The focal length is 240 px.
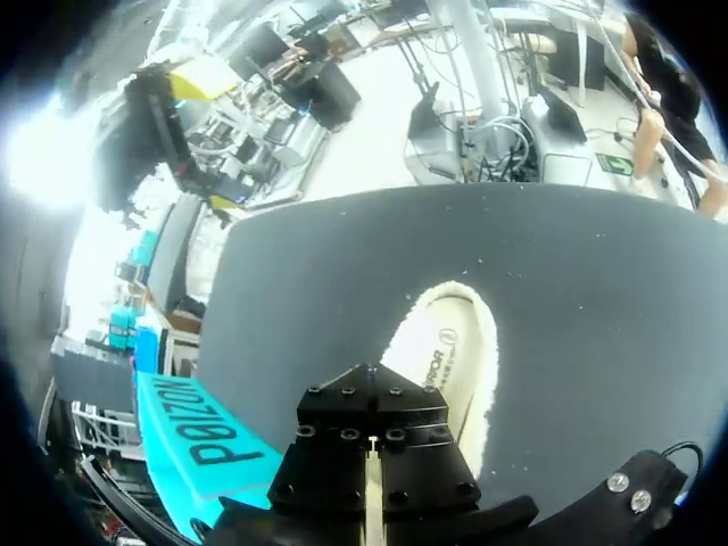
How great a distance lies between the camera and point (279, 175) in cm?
179.9

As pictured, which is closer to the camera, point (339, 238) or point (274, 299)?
point (339, 238)

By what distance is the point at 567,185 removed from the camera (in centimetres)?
18.1

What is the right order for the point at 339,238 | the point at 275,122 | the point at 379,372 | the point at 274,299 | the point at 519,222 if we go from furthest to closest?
the point at 275,122
the point at 274,299
the point at 339,238
the point at 519,222
the point at 379,372

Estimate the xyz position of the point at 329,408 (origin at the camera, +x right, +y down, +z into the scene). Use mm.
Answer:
(-14, 43, 72)

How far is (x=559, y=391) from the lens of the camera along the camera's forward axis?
141mm

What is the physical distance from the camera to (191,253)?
86.7 centimetres

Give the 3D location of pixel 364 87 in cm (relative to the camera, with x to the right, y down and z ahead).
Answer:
(-6.9, -201.2, 190.1)

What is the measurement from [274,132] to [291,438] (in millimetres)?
1876

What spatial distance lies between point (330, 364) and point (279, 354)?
0.092 meters

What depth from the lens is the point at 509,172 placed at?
2.686ft

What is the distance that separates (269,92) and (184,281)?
5.509 feet

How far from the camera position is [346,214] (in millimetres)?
317

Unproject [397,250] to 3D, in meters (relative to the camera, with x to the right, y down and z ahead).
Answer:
(0.029, -0.033, 0.261)

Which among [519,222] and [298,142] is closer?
[519,222]

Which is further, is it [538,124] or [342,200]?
[538,124]

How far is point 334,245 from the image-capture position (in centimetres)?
31.0

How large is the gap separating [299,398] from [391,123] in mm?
1792

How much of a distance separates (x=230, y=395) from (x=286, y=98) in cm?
216.4

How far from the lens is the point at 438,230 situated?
24.4 cm

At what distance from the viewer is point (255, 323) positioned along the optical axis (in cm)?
35.0

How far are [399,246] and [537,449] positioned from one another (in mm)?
253

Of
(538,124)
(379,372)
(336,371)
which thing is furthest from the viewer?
(538,124)
